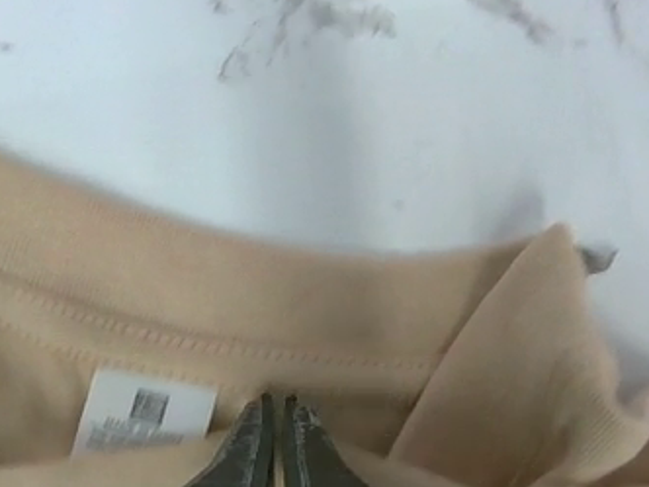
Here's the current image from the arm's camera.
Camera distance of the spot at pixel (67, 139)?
About 145 mm.
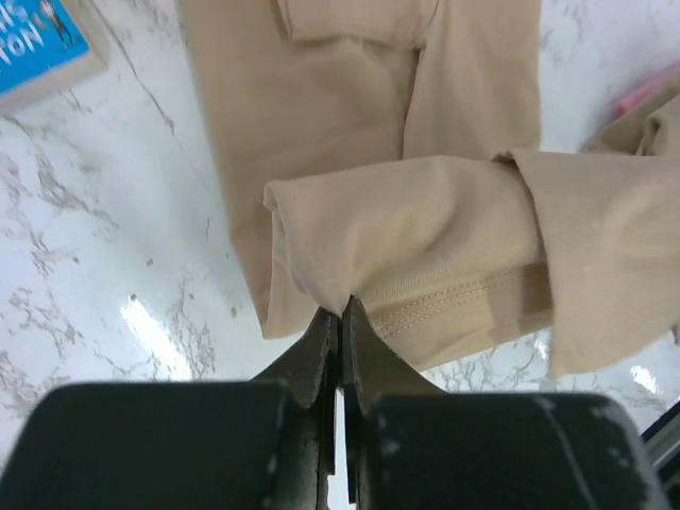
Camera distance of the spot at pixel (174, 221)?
About 251 mm.
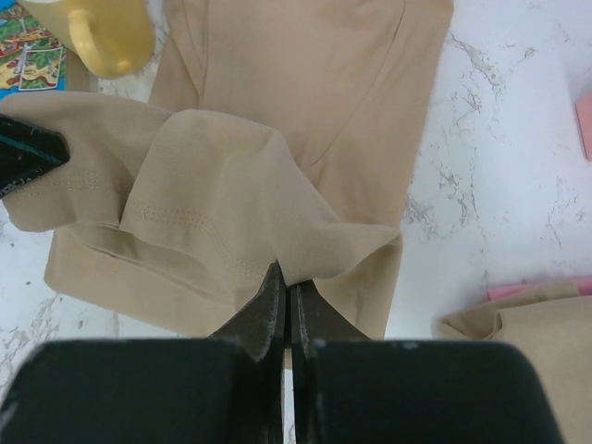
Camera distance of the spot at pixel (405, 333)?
About 295 mm.
